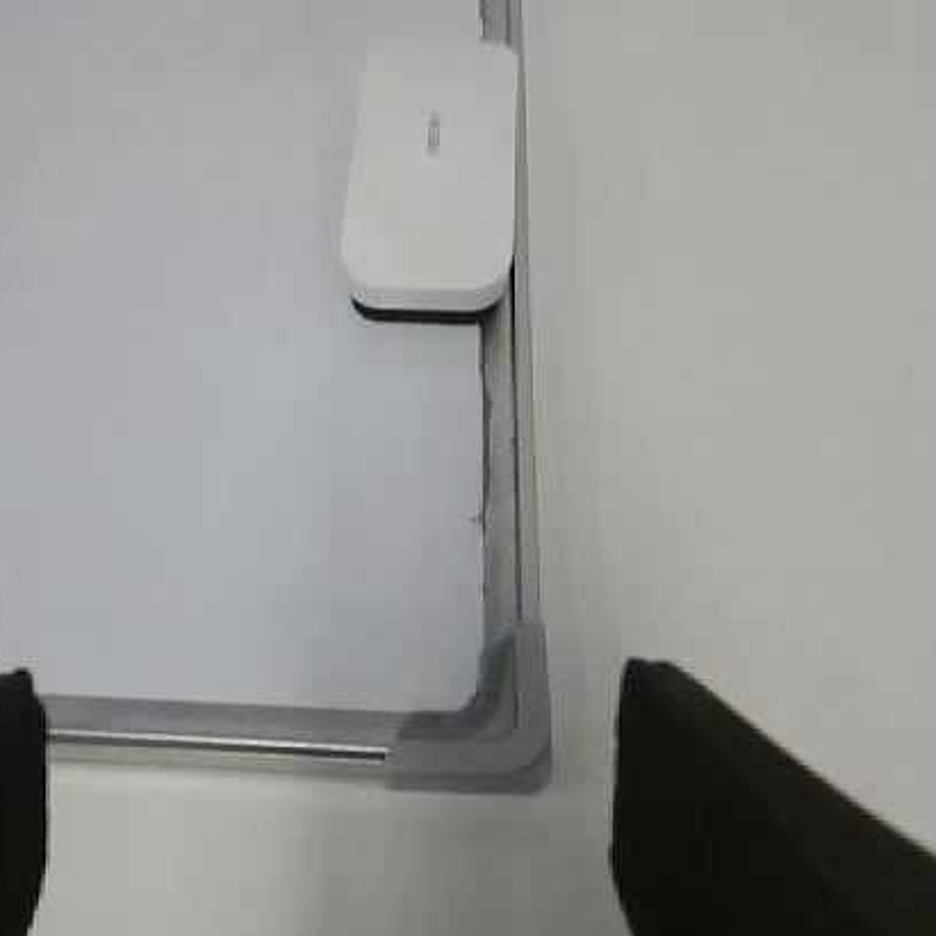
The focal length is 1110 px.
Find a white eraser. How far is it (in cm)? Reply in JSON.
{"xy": [433, 158], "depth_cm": 42.1}
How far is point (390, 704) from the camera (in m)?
0.33
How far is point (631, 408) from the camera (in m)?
0.39
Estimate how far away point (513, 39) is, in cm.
48.6
